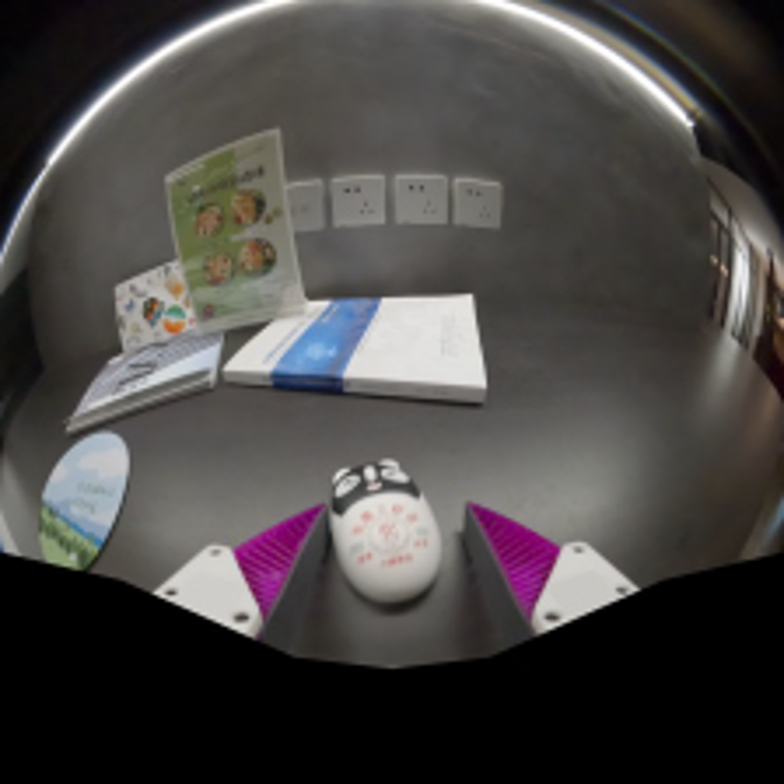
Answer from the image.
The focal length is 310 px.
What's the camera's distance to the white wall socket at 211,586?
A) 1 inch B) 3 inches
B
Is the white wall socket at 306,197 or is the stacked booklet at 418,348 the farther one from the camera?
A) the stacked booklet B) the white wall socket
B
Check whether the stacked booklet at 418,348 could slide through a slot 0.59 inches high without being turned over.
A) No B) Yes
A
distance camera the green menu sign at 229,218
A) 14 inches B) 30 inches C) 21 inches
A
